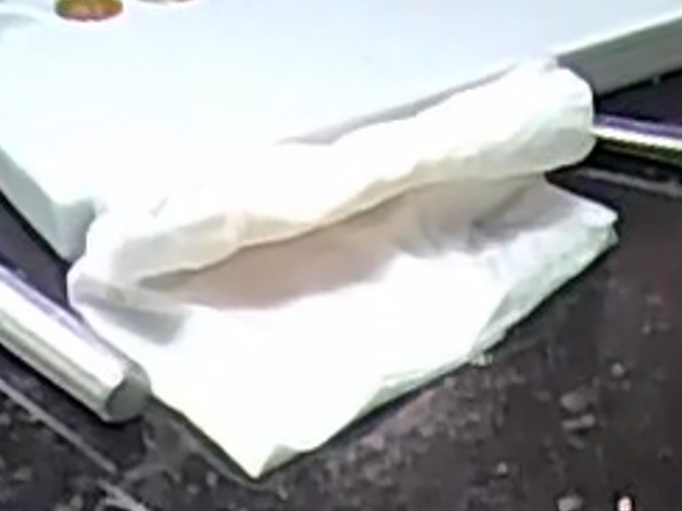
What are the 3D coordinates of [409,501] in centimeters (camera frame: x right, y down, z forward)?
(0.8, 2.9, 20.1)

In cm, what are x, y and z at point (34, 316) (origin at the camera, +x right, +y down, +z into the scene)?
(-3.8, 0.8, 21.8)

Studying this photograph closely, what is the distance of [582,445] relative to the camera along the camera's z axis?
20.9cm

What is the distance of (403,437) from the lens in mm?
207

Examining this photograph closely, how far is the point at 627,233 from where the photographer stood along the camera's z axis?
247 millimetres

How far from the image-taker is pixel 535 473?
204 mm

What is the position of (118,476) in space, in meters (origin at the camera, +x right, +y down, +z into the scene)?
(-0.026, 0.026, 0.206)

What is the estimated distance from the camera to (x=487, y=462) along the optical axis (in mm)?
207

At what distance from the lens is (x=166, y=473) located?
0.672ft

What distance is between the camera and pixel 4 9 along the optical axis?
0.916ft

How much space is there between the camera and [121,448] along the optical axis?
0.210m

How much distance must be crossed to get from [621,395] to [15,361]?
0.078 metres

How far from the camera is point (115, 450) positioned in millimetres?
210
